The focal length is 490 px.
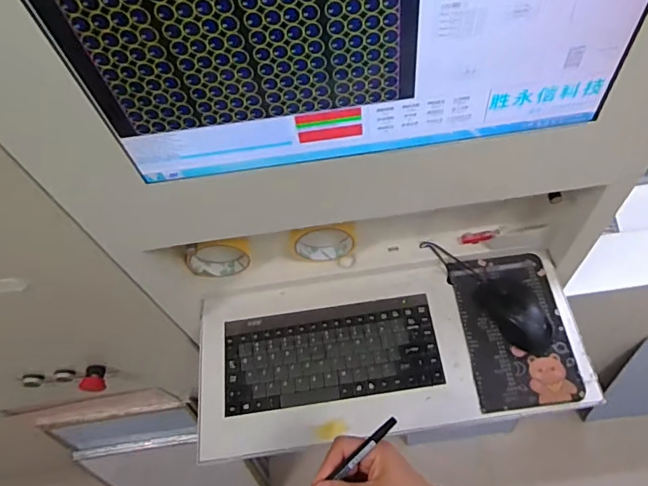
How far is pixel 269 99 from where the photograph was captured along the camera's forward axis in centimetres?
38.2

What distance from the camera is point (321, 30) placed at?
0.334 metres

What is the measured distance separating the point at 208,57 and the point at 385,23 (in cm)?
12.6

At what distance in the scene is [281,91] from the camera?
0.376 meters

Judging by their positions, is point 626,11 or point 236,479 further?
point 236,479

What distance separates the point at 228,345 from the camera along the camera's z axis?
25.82 inches

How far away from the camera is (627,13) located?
1.109 ft

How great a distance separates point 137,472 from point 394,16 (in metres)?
1.061

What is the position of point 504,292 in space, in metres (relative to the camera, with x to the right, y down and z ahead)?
(0.237, 0.065, 0.625)

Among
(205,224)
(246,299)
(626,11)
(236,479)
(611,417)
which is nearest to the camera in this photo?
(626,11)

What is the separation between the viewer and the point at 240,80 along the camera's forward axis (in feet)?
1.197

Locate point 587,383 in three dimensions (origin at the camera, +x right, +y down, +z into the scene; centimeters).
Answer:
(32.0, 17.0, 57.1)

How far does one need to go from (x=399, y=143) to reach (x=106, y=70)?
24.0 centimetres

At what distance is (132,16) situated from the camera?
0.318 metres

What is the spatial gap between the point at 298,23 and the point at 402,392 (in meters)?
0.443

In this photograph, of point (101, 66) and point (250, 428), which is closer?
point (101, 66)

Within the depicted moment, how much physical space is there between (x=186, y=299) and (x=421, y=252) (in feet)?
1.104

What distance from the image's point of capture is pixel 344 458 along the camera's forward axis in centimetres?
43.9

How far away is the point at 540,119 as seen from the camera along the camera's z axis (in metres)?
0.421

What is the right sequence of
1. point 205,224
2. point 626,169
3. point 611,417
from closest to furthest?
point 626,169
point 205,224
point 611,417

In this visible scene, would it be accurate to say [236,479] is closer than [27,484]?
Yes

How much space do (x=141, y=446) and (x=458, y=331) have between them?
752 millimetres

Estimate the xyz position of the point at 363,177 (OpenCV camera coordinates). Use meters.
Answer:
(0.063, -0.103, 0.765)
